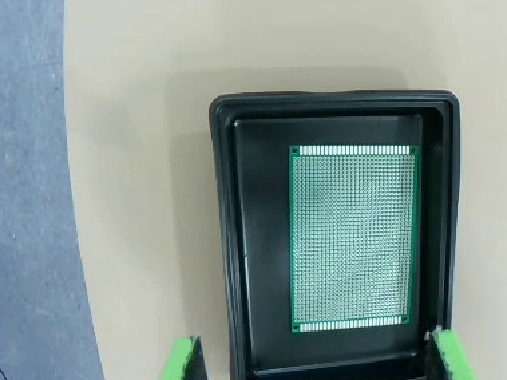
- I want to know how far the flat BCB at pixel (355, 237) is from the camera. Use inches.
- approx. 11.7 in
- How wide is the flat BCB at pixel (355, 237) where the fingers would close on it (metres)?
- approx. 0.079 m
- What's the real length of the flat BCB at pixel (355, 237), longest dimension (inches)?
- approx. 4.7 in
